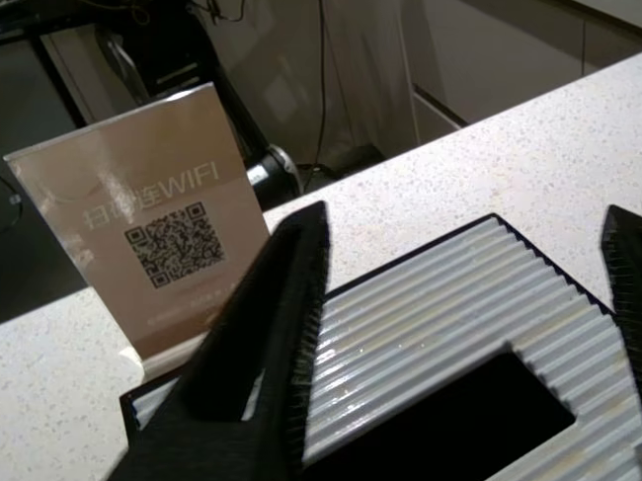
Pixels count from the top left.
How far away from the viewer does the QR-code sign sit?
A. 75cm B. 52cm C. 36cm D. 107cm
C.
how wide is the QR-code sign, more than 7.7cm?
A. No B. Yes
A.
